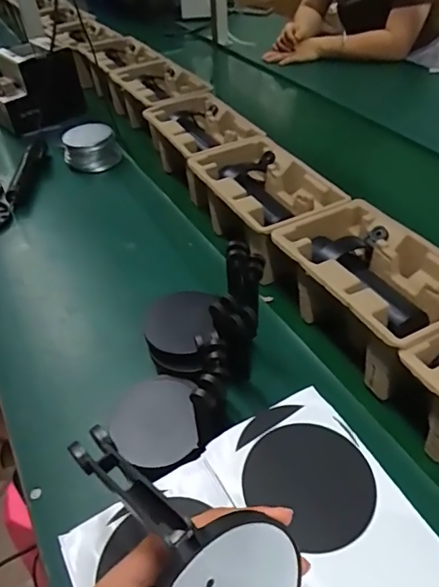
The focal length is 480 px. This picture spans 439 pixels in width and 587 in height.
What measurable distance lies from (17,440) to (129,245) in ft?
1.13

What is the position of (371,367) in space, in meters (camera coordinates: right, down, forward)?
(0.164, 0.080, 0.519)

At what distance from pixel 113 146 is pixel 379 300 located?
64.9cm

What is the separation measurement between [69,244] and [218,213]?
0.25 metres

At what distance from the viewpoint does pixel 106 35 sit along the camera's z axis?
1231 mm

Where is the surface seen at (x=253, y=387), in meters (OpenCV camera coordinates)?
(0.039, 0.107, 0.550)

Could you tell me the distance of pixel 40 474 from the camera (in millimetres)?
488

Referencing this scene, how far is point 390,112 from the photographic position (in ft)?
4.27

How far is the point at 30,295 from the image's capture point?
2.272ft

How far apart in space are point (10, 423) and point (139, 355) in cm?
15.8

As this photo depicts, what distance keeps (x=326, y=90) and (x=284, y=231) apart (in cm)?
89.7

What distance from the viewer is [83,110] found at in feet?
3.52

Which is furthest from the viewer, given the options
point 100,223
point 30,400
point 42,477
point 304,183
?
point 100,223

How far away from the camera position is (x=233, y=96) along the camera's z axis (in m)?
1.74

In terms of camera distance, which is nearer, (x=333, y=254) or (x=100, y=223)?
(x=333, y=254)

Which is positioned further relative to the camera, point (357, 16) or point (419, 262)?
point (357, 16)

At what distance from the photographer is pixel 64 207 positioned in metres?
0.86

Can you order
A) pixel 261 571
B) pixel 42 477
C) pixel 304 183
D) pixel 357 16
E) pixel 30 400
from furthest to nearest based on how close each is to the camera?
1. pixel 357 16
2. pixel 304 183
3. pixel 30 400
4. pixel 42 477
5. pixel 261 571

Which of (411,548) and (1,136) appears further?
(1,136)

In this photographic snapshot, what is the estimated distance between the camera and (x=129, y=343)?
602mm

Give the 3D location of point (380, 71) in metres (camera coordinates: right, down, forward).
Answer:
(0.436, -0.601, 1.295)

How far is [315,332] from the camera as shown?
0.61 meters

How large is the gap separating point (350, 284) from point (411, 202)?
35.19 inches
